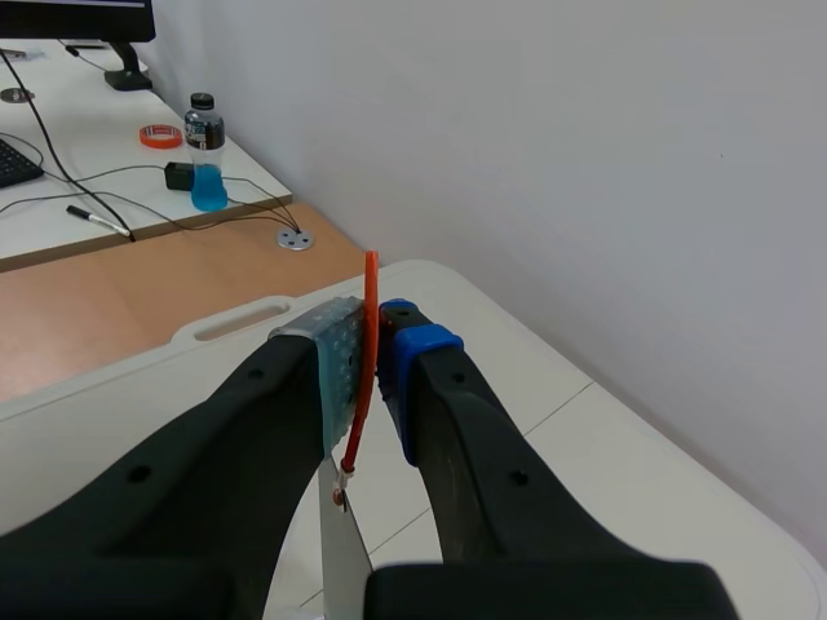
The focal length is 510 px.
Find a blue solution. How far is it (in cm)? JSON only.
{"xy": [208, 194], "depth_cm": 100.2}
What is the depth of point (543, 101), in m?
0.63
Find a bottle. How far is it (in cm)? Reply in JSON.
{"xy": [202, 122], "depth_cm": 89.9}
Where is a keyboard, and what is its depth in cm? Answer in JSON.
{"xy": [23, 167], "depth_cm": 96.3}
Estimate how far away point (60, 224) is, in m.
0.89
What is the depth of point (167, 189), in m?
1.03
